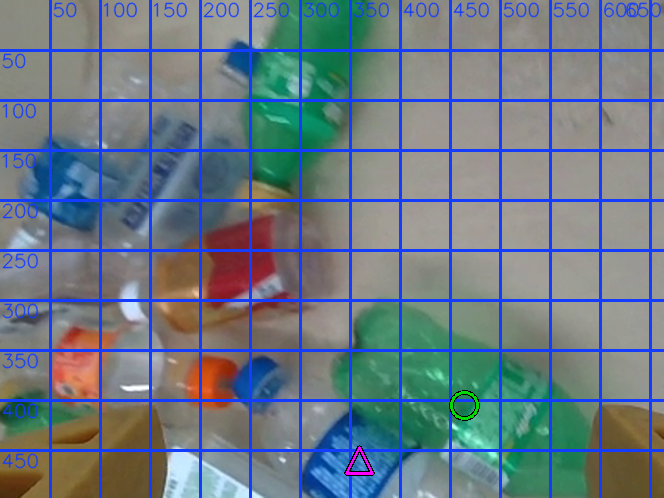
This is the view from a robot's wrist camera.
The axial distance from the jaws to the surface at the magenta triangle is 15.2 centimeters.
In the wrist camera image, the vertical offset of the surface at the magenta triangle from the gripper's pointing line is 17.8 centimeters down.
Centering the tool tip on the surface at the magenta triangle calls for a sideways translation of 0.8 centimeters to the left.
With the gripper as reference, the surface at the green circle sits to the right.
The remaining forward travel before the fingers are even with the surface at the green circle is 15.2 centimeters.
